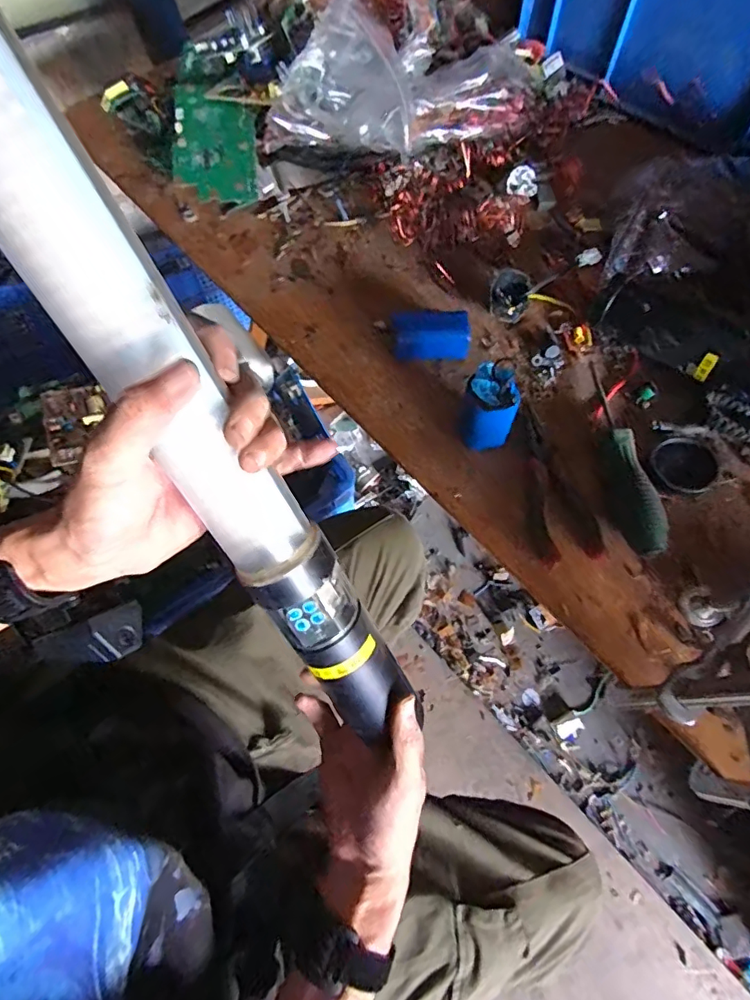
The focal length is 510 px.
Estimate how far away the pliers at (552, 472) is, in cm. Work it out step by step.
Edges: (524, 407), (605, 553)
Physical size across the line of sight ≈ 13.9 cm
Size in pixels = √((605 − 524)² + (553 − 407)²) = 167 px
Distance from the camera = focal length × physical size ÷ size in pixels = 510 × 13.9 ÷ 167 = 42.4 cm
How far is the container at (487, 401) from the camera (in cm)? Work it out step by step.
Edges: (496, 362), (481, 451)
Physical size across the line of sight ≈ 7.4 cm
Size in pixels = √((496 − 481)² + (451 − 362)²) = 90 px
Distance from the camera = focal length × physical size ÷ size in pixels = 510 × 7.4 ÷ 90 = 41.9 cm
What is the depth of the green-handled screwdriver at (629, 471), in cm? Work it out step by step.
Edges: (590, 362), (654, 556)
Physical size across the line of sight ≈ 17.2 cm
Size in pixels = √((654 − 590)² + (556 − 362)²) = 204 px
Distance from the camera = focal length × physical size ÷ size in pixels = 510 × 17.2 ÷ 204 = 43.0 cm
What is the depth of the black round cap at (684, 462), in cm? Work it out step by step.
Edges: (648, 465), (719, 465)
Physical size across the line of sight ≈ 5.9 cm
Size in pixels = 719 − 648 = 71 px
Distance from the camera = focal length × physical size ÷ size in pixels = 510 × 5.9 ÷ 71 = 42.4 cm
